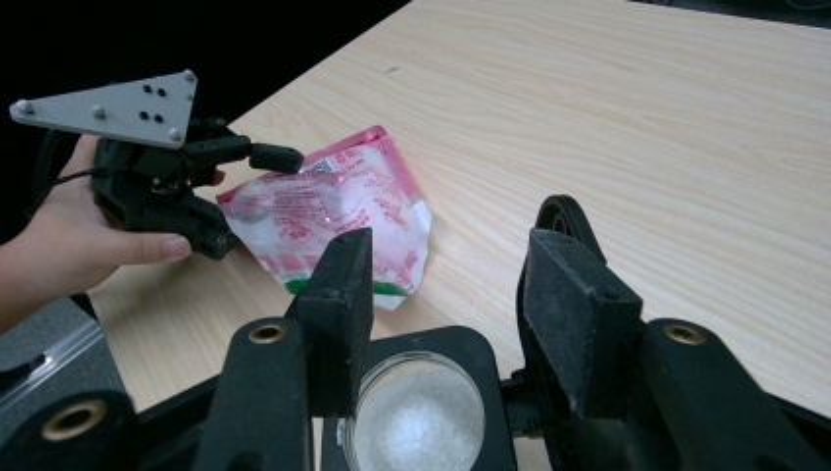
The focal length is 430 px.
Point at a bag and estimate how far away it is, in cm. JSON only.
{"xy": [334, 210], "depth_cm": 31.5}
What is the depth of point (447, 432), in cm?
17.6
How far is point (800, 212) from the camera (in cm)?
26.7
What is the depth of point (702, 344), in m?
0.06
